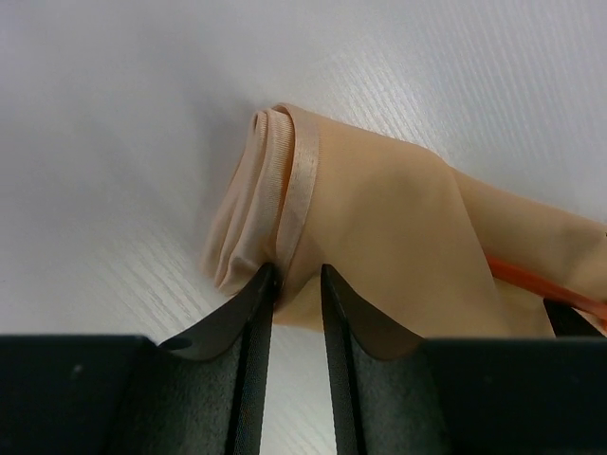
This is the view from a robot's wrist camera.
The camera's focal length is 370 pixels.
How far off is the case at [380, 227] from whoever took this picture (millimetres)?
Roughly 156 mm from the viewpoint.
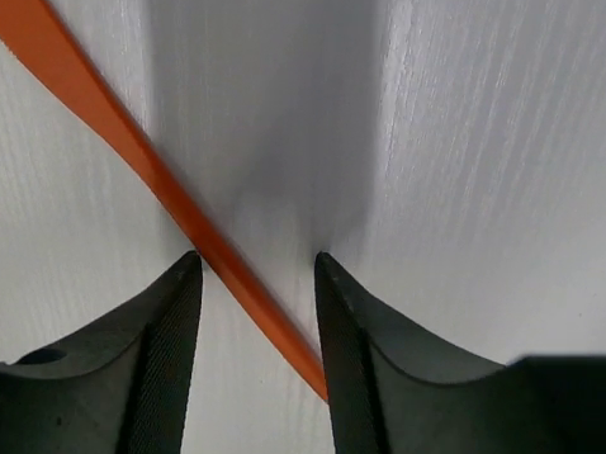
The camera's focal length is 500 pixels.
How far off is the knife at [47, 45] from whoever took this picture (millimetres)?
Roughly 110 mm from the viewpoint.
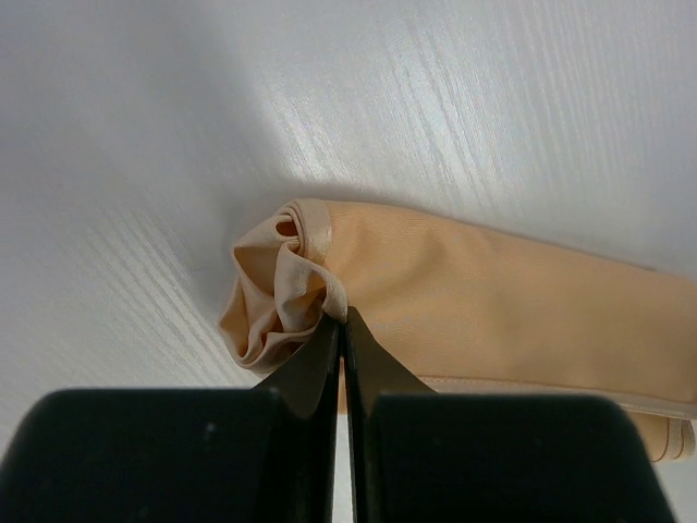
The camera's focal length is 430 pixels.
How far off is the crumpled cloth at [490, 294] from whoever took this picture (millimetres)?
Roughly 164 mm from the viewpoint.
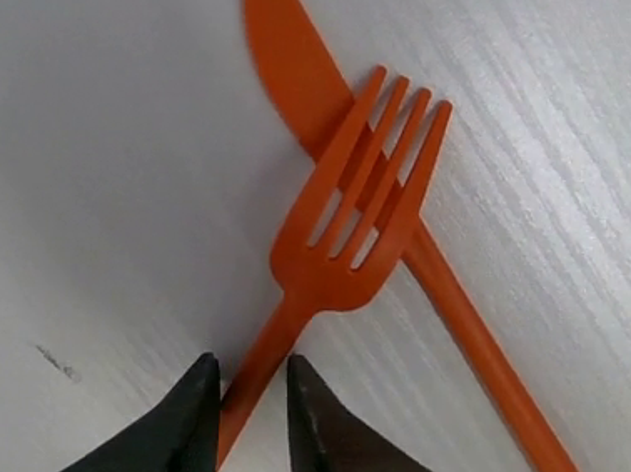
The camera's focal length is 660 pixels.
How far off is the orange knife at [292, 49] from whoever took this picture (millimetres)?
Roughly 131 mm from the viewpoint.
